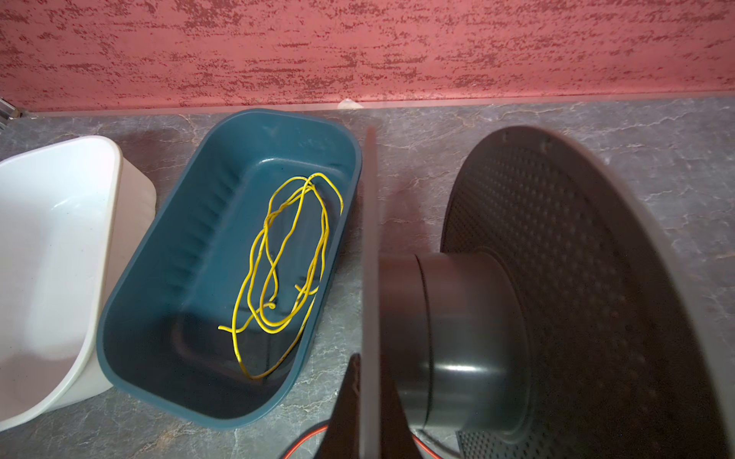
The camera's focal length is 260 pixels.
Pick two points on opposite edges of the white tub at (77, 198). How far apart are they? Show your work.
Physical size ≈ 23.7 cm
Edge pixels: (77, 138), (77, 401)
Apparent size = 401 - 138 = 263 px
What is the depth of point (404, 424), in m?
0.06
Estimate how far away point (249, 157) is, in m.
0.31
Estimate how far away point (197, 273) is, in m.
0.27
